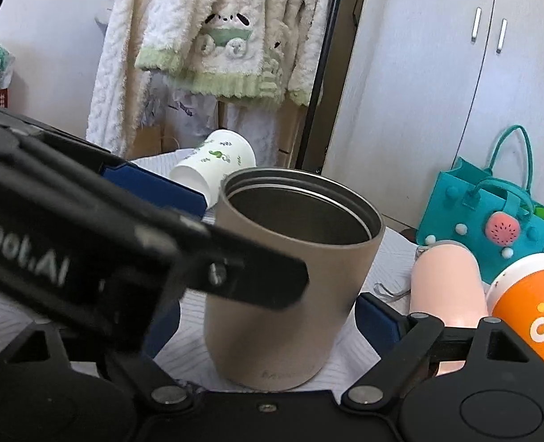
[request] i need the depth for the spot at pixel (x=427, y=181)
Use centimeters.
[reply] It's 81.5 cm away.
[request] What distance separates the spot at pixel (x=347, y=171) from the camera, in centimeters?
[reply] Estimated at 92.9 cm.
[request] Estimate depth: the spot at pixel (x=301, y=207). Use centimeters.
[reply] Approximately 16.5 cm.
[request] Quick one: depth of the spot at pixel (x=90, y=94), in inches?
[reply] It's 48.1 in away.
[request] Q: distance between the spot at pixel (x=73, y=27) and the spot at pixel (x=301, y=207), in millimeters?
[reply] 1399 mm or so.
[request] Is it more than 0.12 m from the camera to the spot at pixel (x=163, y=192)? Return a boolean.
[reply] True
